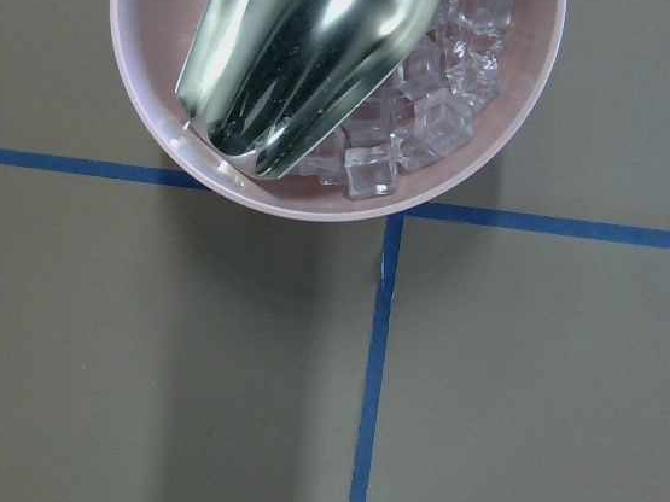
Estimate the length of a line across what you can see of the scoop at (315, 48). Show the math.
Physical size: about 9.1 cm
Endpoints: (208, 6), (387, 76)
Size in the image = sqrt((387 - 208)^2 + (76 - 6)^2) = 192 px
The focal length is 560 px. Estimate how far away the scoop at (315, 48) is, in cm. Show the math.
Distance from the camera = focal length * physical size / size in the image = 560 * 9.1 / 192 = 26.5 cm
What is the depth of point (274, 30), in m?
0.263
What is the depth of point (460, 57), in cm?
28.4
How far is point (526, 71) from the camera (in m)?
0.252
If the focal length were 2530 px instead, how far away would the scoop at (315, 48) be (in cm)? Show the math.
Distance from the camera = focal length * physical size / size in the image = 2530 * 9.1 / 192 = 119.9 cm
